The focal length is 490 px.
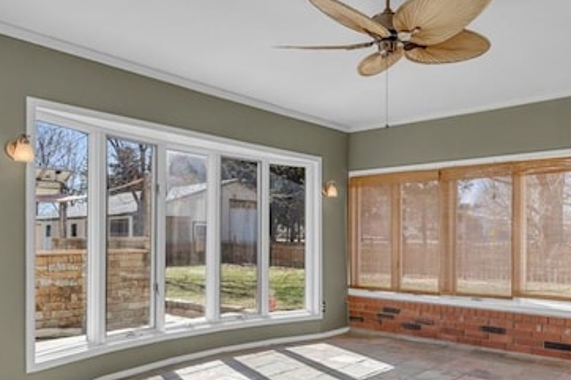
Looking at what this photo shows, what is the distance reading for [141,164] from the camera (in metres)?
4.68

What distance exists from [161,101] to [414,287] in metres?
3.48

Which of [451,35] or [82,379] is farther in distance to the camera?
[82,379]

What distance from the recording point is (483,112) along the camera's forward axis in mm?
5356

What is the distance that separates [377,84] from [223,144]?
165 cm

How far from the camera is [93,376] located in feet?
13.0

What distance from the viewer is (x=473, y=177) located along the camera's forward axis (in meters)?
5.33

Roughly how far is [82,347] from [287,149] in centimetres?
298

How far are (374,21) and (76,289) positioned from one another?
10.5ft

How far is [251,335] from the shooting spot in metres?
5.26

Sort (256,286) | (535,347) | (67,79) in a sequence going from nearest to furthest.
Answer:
1. (67,79)
2. (535,347)
3. (256,286)

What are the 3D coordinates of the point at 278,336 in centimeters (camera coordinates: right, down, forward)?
(-7, 169, 548)

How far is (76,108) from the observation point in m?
3.98

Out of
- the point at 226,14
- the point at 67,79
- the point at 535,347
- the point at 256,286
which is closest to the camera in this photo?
the point at 226,14

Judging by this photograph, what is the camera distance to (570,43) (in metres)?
3.62

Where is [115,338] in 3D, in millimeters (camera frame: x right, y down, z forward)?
(-1479, 1312, 4282)

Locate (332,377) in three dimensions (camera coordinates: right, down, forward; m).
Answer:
(0.41, 1.65, 4.11)

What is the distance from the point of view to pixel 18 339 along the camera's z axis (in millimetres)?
3504

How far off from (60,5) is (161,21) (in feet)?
2.00

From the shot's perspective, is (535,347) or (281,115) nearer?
(535,347)

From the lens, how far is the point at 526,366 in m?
4.37

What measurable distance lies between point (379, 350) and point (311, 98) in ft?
9.14

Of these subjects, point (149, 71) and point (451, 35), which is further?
point (149, 71)
